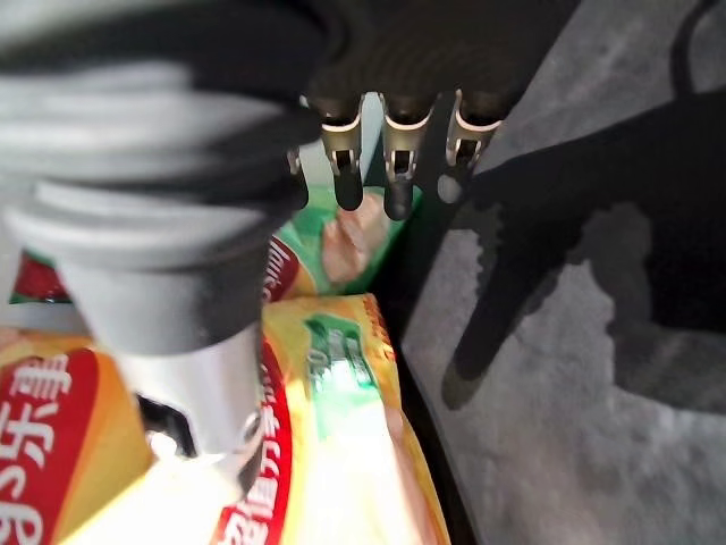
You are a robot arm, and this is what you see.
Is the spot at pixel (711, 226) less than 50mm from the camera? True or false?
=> False.
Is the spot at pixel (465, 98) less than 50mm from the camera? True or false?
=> False.
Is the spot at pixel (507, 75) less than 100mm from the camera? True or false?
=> True.
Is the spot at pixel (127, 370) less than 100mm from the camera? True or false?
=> True.
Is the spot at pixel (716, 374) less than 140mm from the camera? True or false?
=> True.
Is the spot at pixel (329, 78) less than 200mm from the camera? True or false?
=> True.
